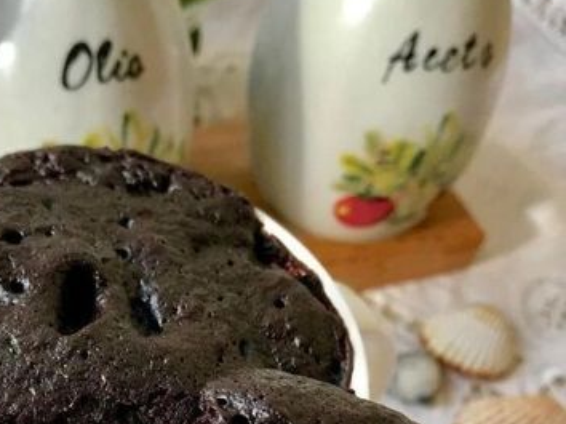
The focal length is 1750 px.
Q1. Say which is nearer to the lens: the seashell @ (x=472, y=341) or the point at (x=3, y=287). Answer in a sentence.
A1. Of the seashell @ (x=472, y=341) and the point at (x=3, y=287), the lower depth value goes to the point at (x=3, y=287).

Q2. Taking depth into account, what's the distance between the seashell @ (x=472, y=341) and the wooden coaster @ (x=352, y=260)? Roughly is fine. Answer in a sentence.
A2. The 3D distance between the seashell @ (x=472, y=341) and the wooden coaster @ (x=352, y=260) comes to 0.04 m.

Q3. How far does the camera sit from the point at (x=7, y=20)? Roughly is fine. Answer in a sentence.
A3. From the lens, the point at (x=7, y=20) is about 0.38 m away.

Q4. Is it more than 0.2 m from the camera to the point at (x=323, y=101)? Write 1 for yes and 0 for no.
A4. 1

Q5. From this vantage point, how far off is the wooden coaster? Roughly is fine. Answer in a sentence.
A5. From the lens, the wooden coaster is about 0.43 m away.

Q6. How far from the camera would you say the point at (x=496, y=10) is? Roughly is fine. Answer in a sentence.
A6. The point at (x=496, y=10) sits 0.39 m from the camera.

Q7. How far is it from the point at (x=7, y=20) over to the point at (x=323, y=101)? Roughly is fine. Answer in a sentence.
A7. The straight-line distance between the point at (x=7, y=20) and the point at (x=323, y=101) is 0.08 m.

